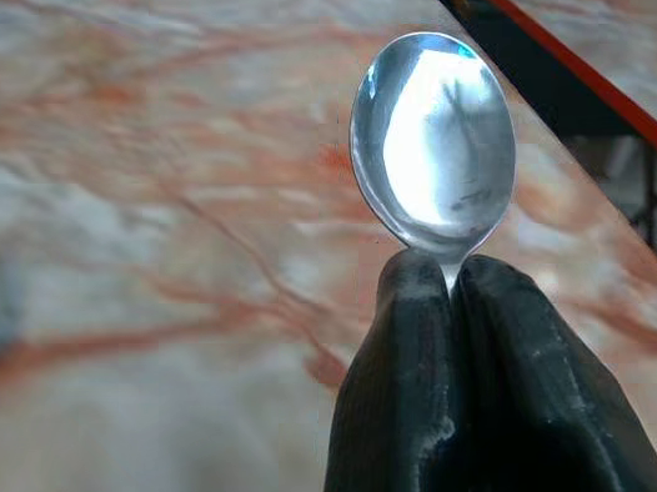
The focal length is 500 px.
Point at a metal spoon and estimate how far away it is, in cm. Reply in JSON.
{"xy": [435, 141], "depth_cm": 11.8}
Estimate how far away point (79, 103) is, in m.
0.299
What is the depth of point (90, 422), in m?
0.155
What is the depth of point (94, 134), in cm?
27.6
